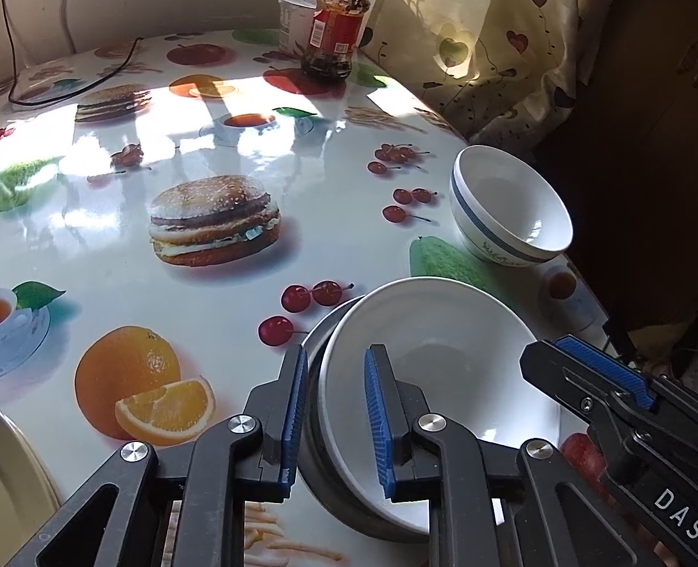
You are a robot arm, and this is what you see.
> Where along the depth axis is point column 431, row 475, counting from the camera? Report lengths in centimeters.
6.8 centimeters
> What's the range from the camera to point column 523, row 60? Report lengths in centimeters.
50.8 centimeters
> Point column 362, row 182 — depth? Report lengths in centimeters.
29.1 centimeters
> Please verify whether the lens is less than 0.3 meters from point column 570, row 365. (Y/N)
Y
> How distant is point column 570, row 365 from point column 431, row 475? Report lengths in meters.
0.086 meters
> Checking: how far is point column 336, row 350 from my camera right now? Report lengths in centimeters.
12.8 centimeters
